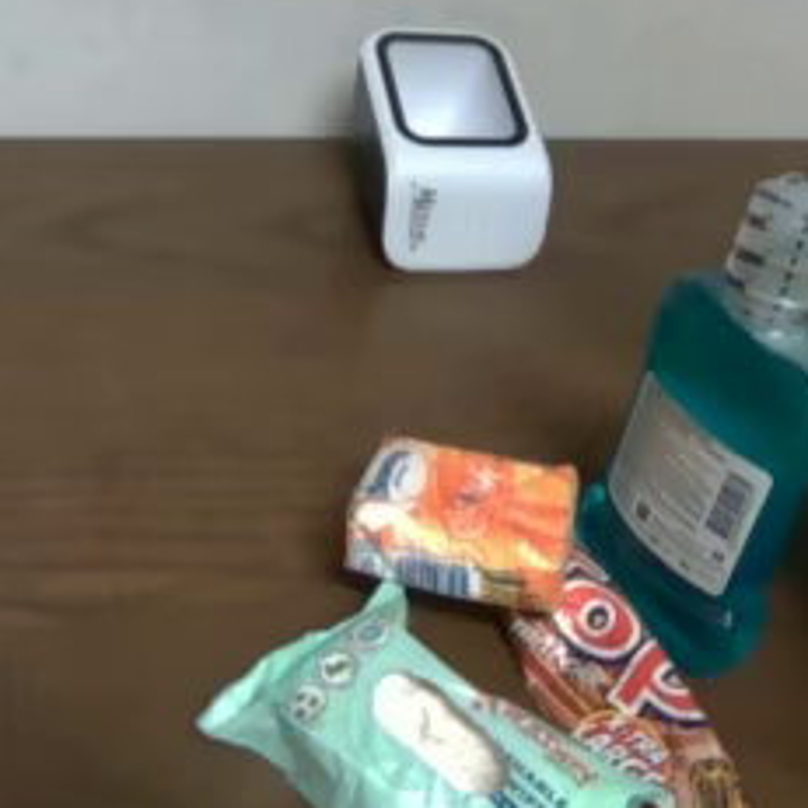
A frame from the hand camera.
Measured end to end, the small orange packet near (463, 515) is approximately 7.3 centimetres.
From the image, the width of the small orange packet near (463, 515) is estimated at 5.1 centimetres.
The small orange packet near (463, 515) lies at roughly 37.8 centimetres from the camera.
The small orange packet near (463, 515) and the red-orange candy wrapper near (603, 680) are 6.9 centimetres apart.
